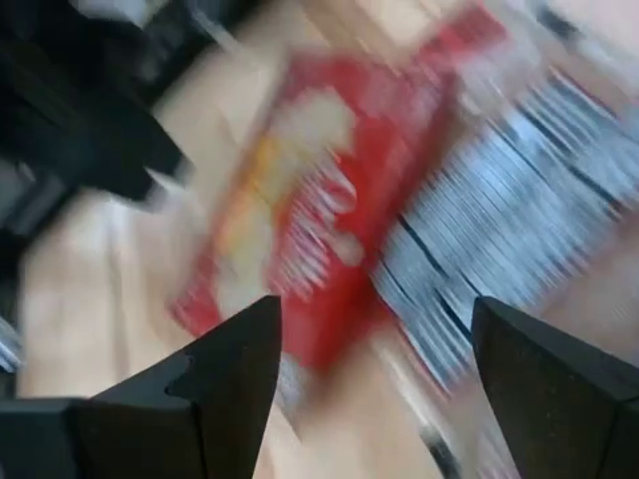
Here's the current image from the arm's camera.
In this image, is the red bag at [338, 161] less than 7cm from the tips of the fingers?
Nope.
